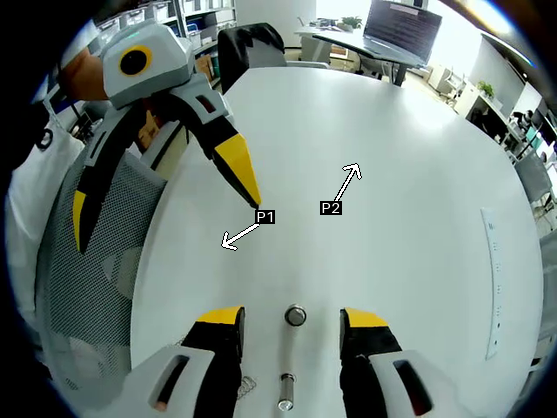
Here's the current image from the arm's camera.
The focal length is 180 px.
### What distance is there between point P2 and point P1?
203 mm

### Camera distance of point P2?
239 mm

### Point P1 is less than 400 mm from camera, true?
Yep

